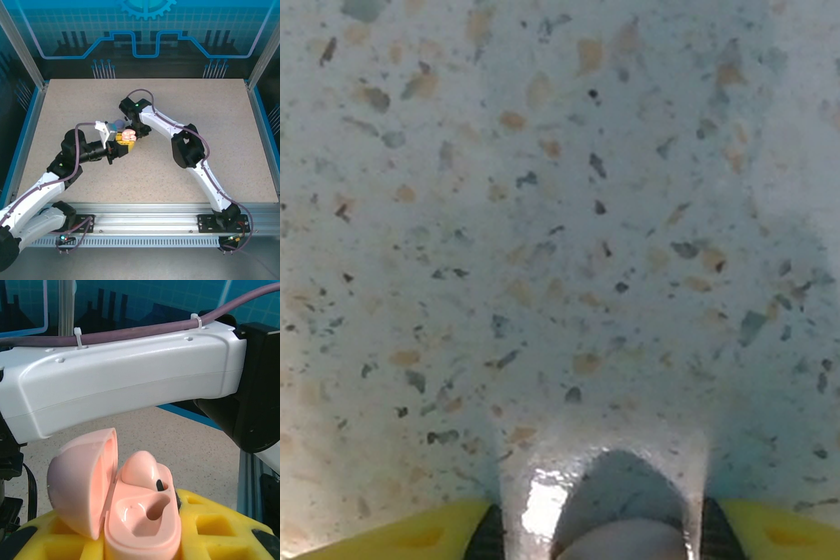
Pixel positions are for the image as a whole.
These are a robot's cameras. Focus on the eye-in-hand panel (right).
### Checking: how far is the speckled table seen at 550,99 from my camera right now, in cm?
7.4

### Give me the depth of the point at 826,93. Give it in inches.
2.8

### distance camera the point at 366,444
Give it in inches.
3.6

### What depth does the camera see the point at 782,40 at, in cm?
7.1

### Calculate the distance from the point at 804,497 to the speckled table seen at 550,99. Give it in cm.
5.8

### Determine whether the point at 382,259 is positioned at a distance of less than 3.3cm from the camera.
nope

